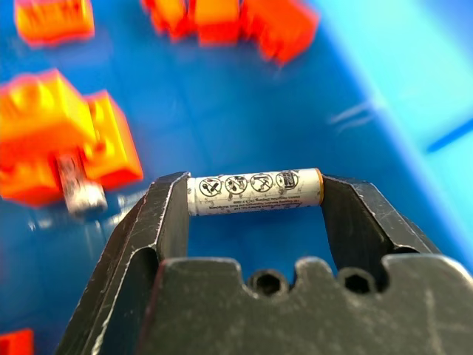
The battery at (x=288, y=188), length end to end? (Unit: millimeters) Tell me briefly.
48mm end to end.

Looking at the battery at (x=288, y=188), how wide is it? (Unit: millimeters) Answer in a sentence.
That'd be about 13mm.

Determine whether the battery at (x=288, y=188) or the orange brick at (x=49, y=22) is closer to the camera. Answer in a sentence.
That's the battery.

